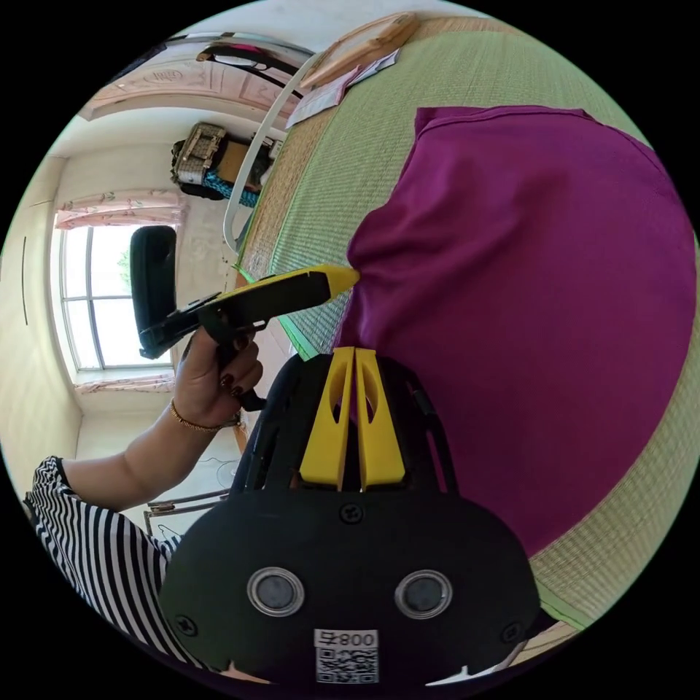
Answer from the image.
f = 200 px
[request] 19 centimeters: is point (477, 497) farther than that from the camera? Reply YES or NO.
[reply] NO
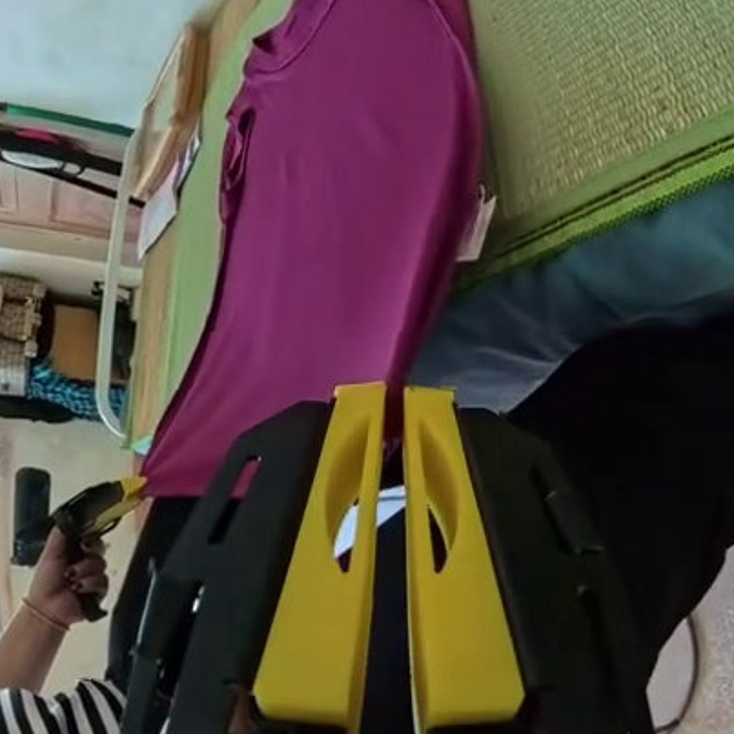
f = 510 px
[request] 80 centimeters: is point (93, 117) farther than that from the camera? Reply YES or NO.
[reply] YES
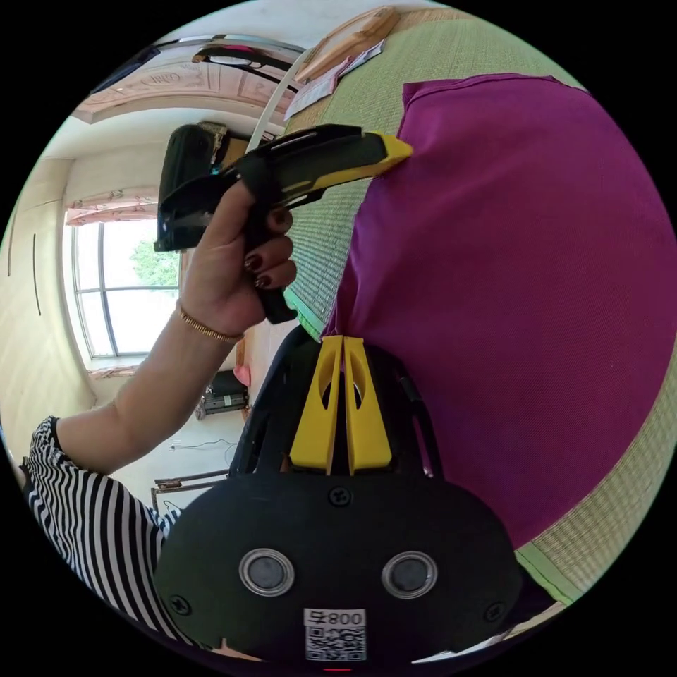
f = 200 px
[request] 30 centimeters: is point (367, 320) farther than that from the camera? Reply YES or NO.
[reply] NO
